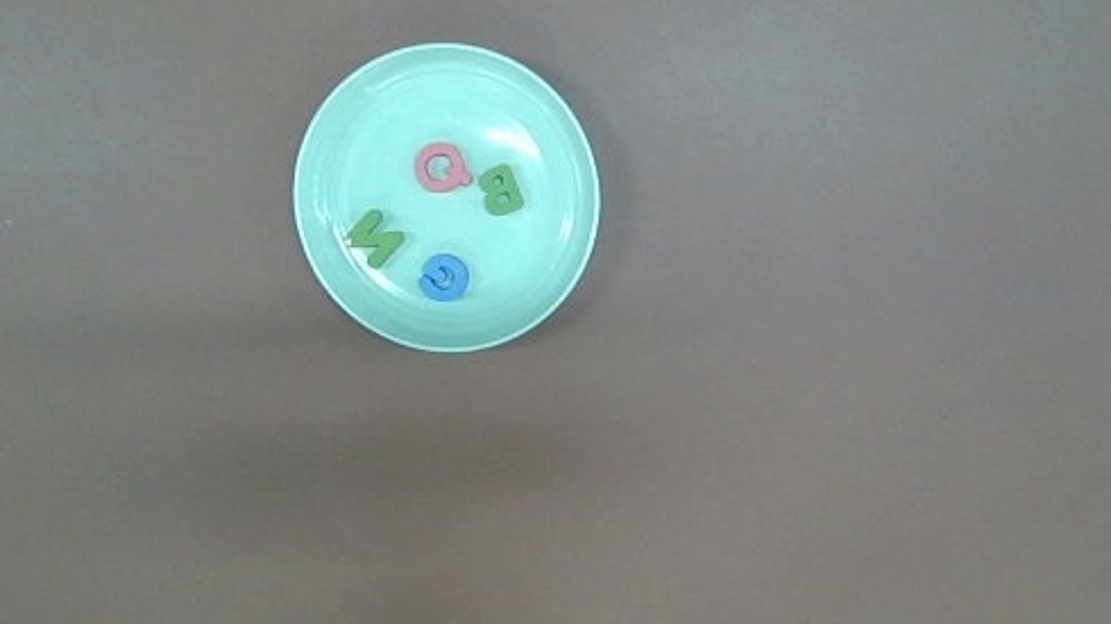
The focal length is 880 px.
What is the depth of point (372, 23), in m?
0.574
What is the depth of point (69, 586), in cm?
64.5
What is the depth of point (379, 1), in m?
0.571
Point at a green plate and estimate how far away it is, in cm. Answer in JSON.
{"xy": [445, 187], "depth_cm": 58.8}
